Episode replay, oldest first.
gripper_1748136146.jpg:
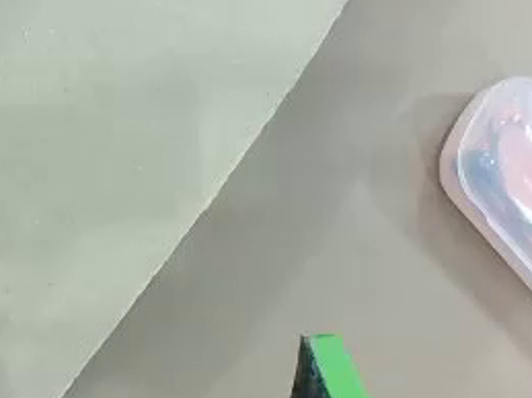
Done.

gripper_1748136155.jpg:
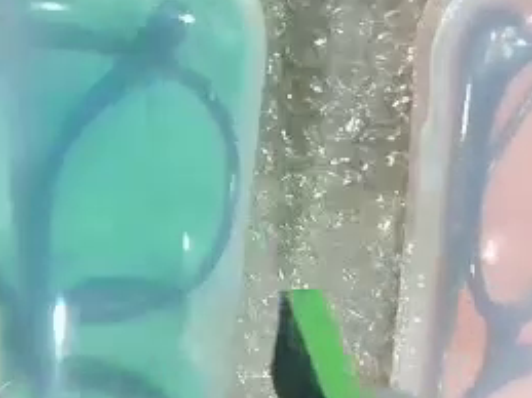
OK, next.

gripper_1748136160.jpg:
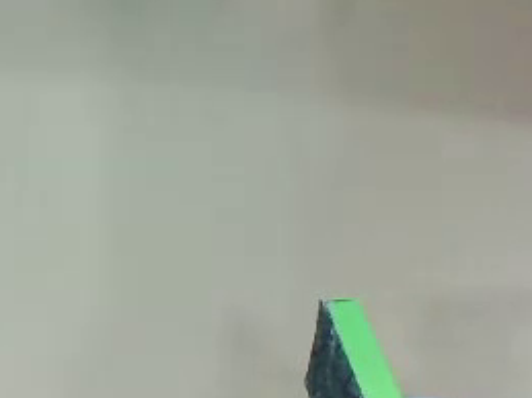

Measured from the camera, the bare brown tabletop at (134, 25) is thirty-seven centimetres away.
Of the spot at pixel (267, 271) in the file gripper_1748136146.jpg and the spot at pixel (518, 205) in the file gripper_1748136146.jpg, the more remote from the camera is the spot at pixel (518, 205) in the file gripper_1748136146.jpg.
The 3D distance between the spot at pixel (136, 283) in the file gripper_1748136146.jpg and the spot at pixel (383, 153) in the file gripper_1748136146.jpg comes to twelve centimetres.
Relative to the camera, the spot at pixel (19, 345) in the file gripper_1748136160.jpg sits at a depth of thirty-five centimetres.
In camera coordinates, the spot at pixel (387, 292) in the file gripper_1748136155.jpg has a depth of eighteen centimetres.
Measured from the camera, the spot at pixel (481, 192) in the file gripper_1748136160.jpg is forty-two centimetres away.
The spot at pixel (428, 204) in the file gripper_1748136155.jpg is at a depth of fifteen centimetres.
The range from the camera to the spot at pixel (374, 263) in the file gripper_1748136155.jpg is seventeen centimetres.
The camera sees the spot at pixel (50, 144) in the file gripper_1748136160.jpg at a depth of thirty-six centimetres.
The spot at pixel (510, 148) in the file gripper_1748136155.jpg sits fourteen centimetres from the camera.
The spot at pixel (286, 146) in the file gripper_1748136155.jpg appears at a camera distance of sixteen centimetres.
